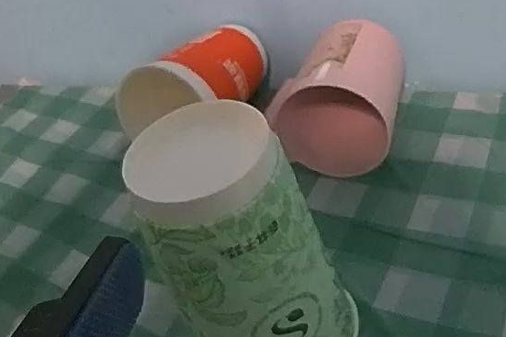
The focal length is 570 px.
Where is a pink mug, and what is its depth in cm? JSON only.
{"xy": [342, 116], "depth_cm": 37.9}
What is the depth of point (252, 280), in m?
0.209
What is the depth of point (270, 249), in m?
0.210
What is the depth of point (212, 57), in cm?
41.0
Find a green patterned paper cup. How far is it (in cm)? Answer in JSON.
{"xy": [245, 258], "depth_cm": 20.4}
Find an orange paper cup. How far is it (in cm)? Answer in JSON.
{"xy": [195, 79], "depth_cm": 37.6}
